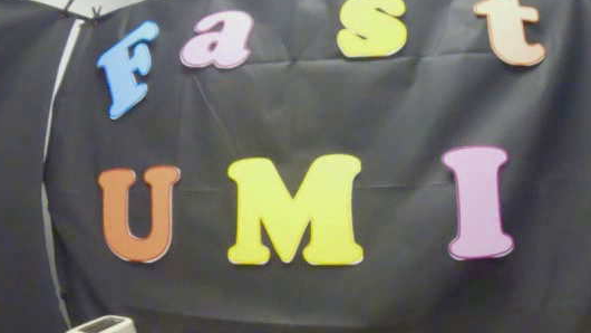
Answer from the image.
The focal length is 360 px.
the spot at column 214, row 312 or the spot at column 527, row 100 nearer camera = spot at column 527, row 100
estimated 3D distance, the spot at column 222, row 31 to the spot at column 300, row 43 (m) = 0.282
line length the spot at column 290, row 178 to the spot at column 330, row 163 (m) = 0.111
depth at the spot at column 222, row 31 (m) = 1.066
